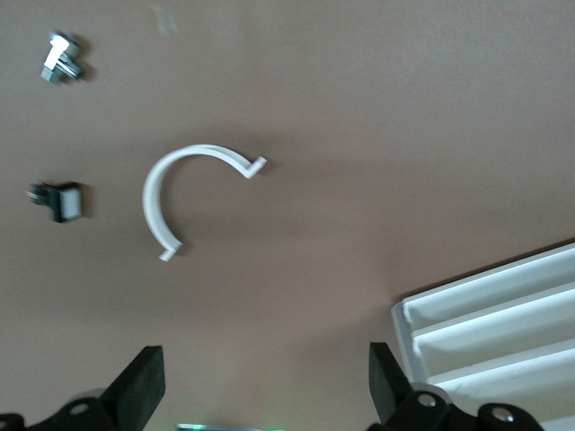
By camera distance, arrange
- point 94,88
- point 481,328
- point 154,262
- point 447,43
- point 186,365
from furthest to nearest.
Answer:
point 186,365 > point 154,262 > point 94,88 > point 481,328 > point 447,43

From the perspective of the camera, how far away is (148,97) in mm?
419

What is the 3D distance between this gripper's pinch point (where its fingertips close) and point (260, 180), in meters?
0.302

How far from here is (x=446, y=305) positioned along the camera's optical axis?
0.461 meters

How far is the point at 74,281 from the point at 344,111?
0.469 m

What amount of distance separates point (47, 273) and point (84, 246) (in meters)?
0.087

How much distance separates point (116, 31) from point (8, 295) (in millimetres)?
449

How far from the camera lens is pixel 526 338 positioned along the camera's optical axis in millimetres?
381

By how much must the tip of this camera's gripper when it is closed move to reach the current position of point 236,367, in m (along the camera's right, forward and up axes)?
(-0.076, 0.396, -0.177)

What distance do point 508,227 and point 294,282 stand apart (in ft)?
0.937

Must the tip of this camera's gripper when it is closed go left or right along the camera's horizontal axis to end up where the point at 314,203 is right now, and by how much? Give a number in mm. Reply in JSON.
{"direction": "right", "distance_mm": 41}

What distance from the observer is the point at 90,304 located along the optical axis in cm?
54.3

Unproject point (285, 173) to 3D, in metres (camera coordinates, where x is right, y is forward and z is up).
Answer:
(-0.006, 0.437, 0.057)

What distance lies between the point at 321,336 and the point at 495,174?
1.056 ft

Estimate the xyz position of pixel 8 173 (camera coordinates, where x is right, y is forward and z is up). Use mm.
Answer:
(-388, 475, 63)

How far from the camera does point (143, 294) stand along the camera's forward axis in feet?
1.723

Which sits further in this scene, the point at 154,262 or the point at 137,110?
the point at 154,262

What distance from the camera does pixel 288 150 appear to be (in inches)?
16.75

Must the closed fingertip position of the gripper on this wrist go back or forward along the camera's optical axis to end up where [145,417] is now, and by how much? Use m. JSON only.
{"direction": "back", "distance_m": 0.035}

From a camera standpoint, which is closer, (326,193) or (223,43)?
(223,43)

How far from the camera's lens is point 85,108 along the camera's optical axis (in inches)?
16.99

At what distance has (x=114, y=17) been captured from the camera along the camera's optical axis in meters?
0.391

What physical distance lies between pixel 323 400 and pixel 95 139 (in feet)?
1.697

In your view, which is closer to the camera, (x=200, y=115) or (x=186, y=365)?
(x=200, y=115)

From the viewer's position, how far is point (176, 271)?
19.89 inches

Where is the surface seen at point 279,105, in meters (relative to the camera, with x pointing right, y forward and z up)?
(-0.012, 0.408, 0.134)

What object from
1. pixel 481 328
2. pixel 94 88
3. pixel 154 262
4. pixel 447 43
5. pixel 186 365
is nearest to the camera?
pixel 447 43
